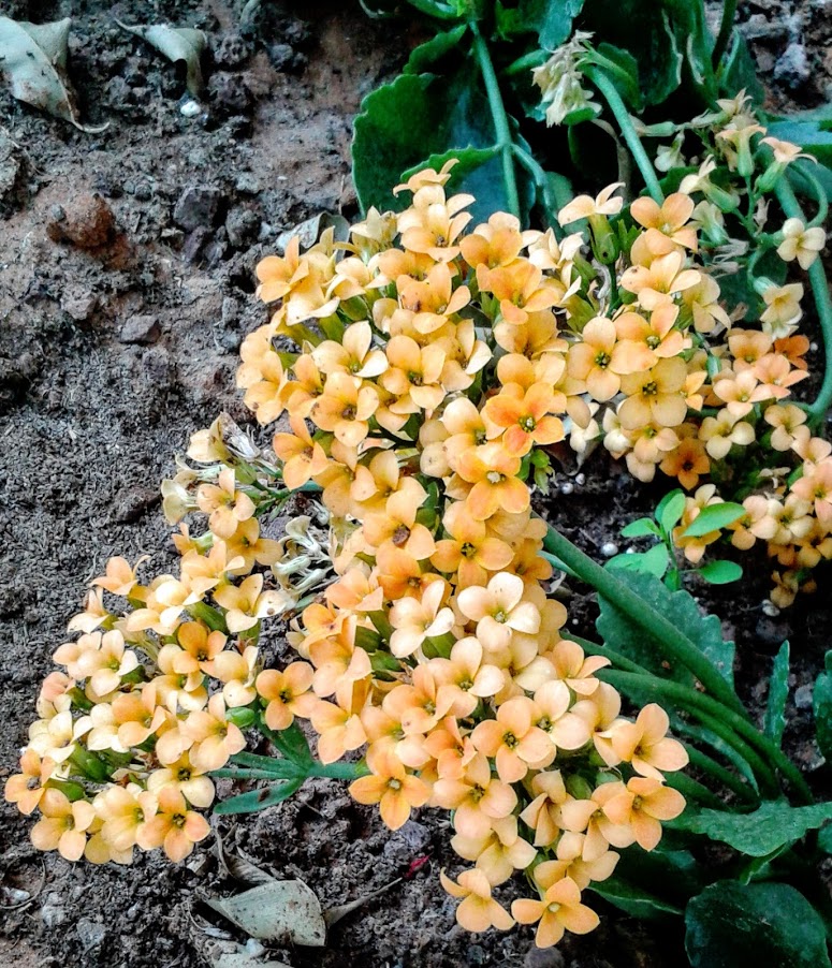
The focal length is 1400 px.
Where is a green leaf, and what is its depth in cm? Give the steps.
Location: (432, 137)
Edges: (356, 120), (530, 180)
Size in the image = √((530 − 356)² + (180 − 120)²) = 184 px
Physical size ≈ 5.2 cm
Distance = focal length × physical size ÷ size in the image = 1400 × 5.2 ÷ 184 = 39.6 cm
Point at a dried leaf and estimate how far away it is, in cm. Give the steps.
Location: (276, 913)
Edges: (207, 902), (325, 923)
Size in the image = √((325 − 207)² + (923 − 902)²) = 120 px
Physical size ≈ 2.6 cm
Distance = focal length × physical size ÷ size in the image = 1400 × 2.6 ÷ 120 = 30.3 cm
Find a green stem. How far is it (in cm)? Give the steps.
Location: (719, 726)
Edges: (599, 670), (812, 796)
Size in the image = √((812 − 599)² + (796 − 670)²) = 247 px
Physical size ≈ 4.9 cm
Distance = focal length × physical size ÷ size in the image = 1400 × 4.9 ÷ 247 = 27.8 cm
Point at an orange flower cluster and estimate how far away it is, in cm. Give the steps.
Location: (437, 546)
Edges: (96, 862), (791, 231)
Size in the image = √((791 − 96)² + (862 − 231)²) = 939 px
Physical size ≈ 17.2 cm
Distance = focal length × physical size ÷ size in the image = 1400 × 17.2 ÷ 939 = 25.6 cm
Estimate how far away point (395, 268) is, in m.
0.261
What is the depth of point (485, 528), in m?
0.249
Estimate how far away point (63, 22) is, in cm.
41.6
